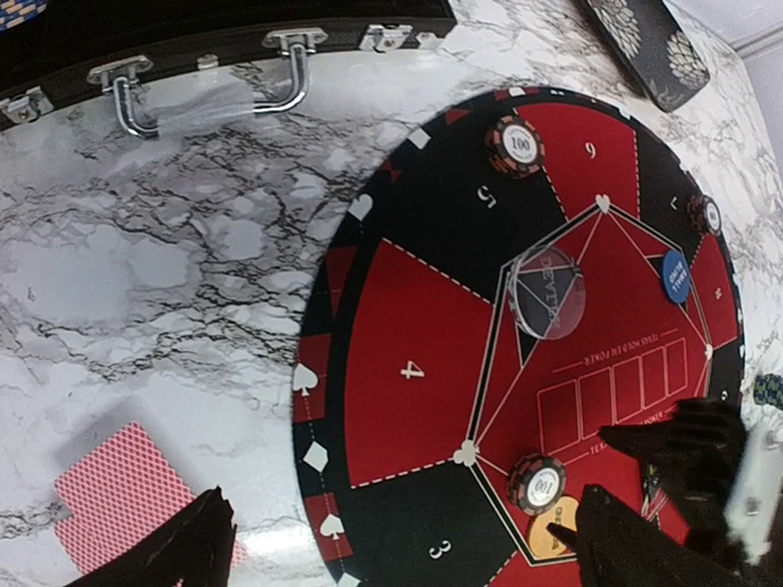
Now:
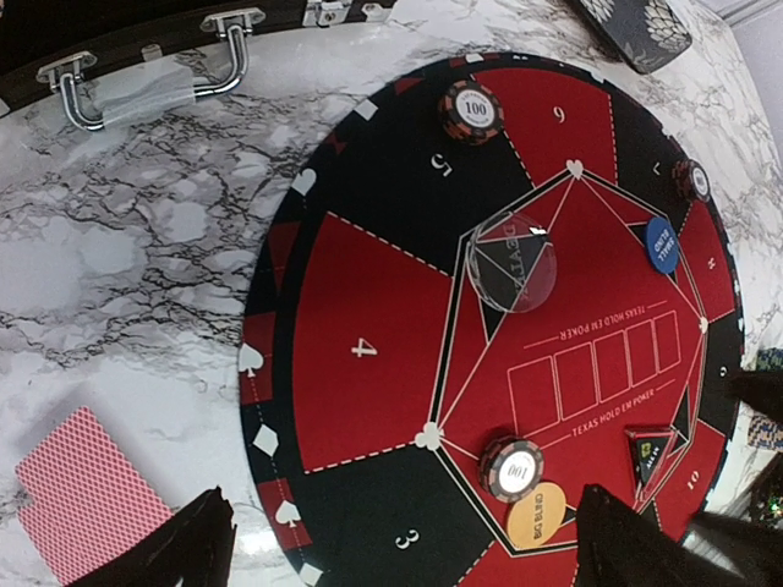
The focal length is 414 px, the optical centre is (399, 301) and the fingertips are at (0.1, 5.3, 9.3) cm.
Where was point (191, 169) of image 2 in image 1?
[248, 186]
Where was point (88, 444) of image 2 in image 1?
[137, 460]
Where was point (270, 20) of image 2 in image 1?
[330, 40]
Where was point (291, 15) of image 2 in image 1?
[349, 37]
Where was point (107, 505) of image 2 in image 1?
[154, 520]
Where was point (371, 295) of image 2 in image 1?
[420, 320]
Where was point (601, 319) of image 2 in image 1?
[620, 346]
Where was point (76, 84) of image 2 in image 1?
[130, 89]
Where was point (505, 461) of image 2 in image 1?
[533, 477]
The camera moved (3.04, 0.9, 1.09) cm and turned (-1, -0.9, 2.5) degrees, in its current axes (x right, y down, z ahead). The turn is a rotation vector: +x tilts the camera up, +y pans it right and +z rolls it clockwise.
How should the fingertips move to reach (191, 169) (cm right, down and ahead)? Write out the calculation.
Same point in image 1: (248, 186)
Lens distortion: too large to triangulate
Depth by eye ≈ 18.9 cm
Right of the camera ≈ -10.8 cm
Down from the camera ≈ -6.9 cm
Offset = (right, down, depth) - fingertips = (-10.8, -6.9, 18.9) - (0.1, 5.3, 9.3) = (-10.9, -12.2, 9.6) cm
Is that point where the fingertips would close? no
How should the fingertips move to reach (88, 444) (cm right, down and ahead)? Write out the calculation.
Same point in image 1: (137, 460)
Lens distortion: too large to triangulate
Depth by eye ≈ 15.1 cm
Right of the camera ≈ -14.8 cm
Down from the camera ≈ 6.8 cm
Offset = (right, down, depth) - fingertips = (-14.8, 6.8, 15.1) - (0.1, 5.3, 9.3) = (-14.9, 1.5, 5.8) cm
Is that point where the fingertips would close? no
